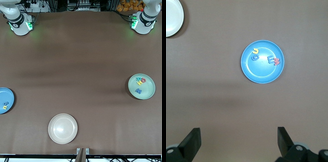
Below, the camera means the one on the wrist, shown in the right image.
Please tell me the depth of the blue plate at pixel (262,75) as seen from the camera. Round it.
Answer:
25 inches
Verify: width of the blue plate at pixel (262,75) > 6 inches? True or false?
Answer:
true
